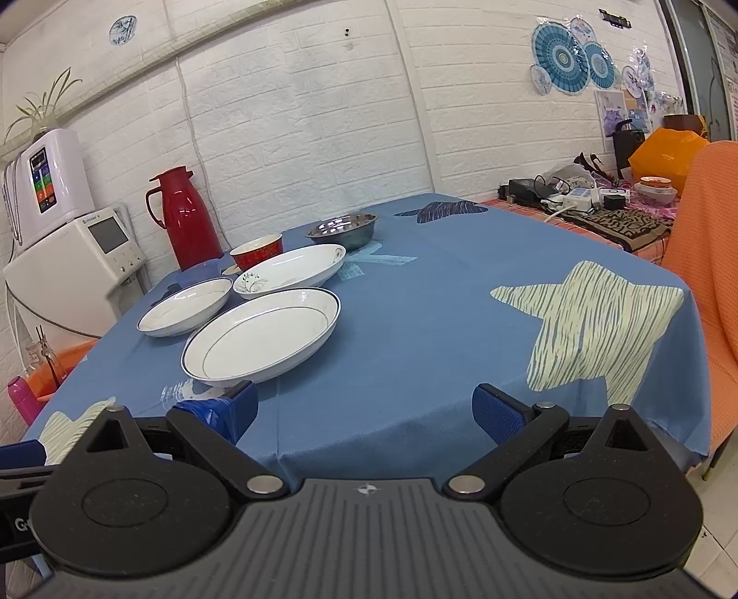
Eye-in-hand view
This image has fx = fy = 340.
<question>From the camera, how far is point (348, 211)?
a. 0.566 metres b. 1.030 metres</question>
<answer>b.</answer>
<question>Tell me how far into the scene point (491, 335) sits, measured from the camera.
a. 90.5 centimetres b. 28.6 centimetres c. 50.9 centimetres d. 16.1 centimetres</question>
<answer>b.</answer>
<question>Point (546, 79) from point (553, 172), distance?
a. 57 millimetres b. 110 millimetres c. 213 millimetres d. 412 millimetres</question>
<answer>d.</answer>
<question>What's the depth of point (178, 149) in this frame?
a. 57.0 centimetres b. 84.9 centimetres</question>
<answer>b.</answer>
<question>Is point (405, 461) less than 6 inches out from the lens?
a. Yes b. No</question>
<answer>b.</answer>
